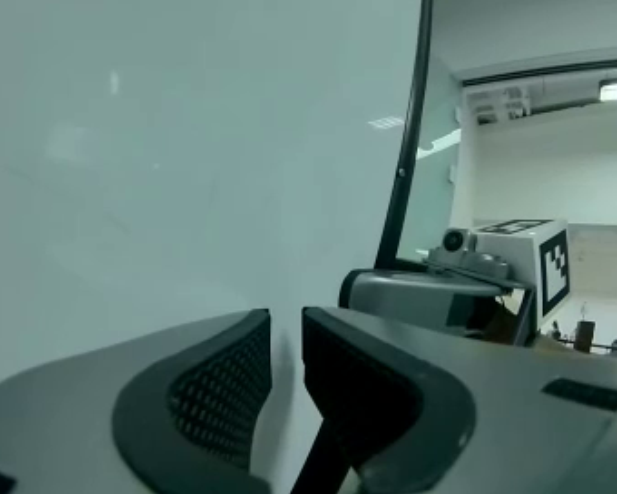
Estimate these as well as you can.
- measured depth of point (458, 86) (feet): 4
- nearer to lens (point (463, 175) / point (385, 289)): point (385, 289)
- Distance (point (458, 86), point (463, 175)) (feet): 4
